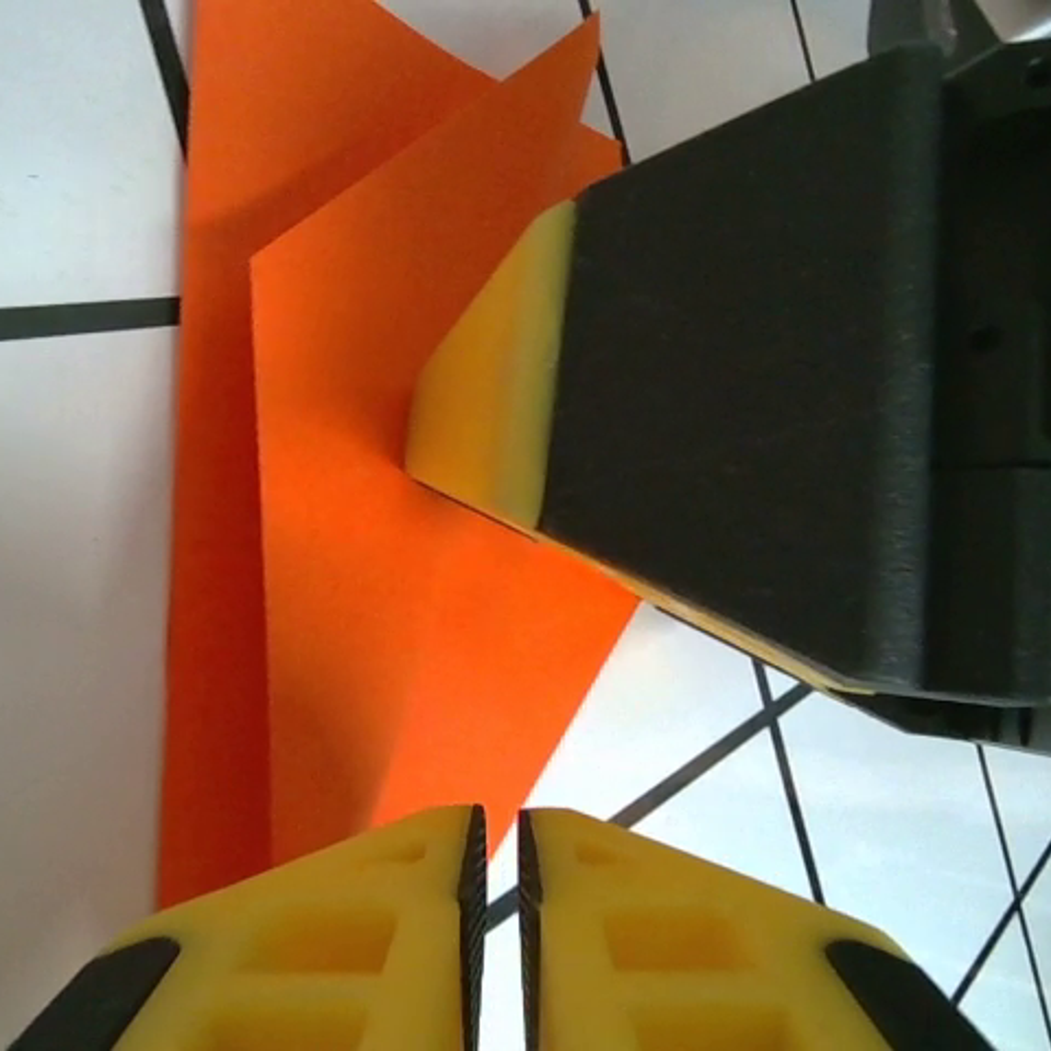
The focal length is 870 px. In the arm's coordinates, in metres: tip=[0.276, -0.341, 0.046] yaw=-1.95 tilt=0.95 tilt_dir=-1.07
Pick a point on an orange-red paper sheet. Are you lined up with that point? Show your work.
Orange-red paper sheet: at (410, 657)
Going straight down, the gripper lands at: (334, 818)
Gap right in the image: about 0.011 m
Gap up in the image: about 0.023 m
Image right, in the arm's axes = (cos(yaw), sin(yaw)) = (cos(-1.95), sin(-1.95)) = (-0.370, -0.929)
Image up, in the arm's axes = (-sin(yaw), cos(yaw)) = (0.929, -0.370)
Move = gap right * image right + gap up * image up = 0.011 * (-0.370, -0.929) + 0.023 * (0.929, -0.370) = (0.017, -0.019) m
Target = tip + move = (0.276, -0.341) + (0.017, -0.019) = (0.293, -0.360) m
Distance to move = sqrt(0.017^2 + (-0.019)^2) = 0.025 m
Lined up (within 0.02 m)? 0.025 >= 0.02, so no
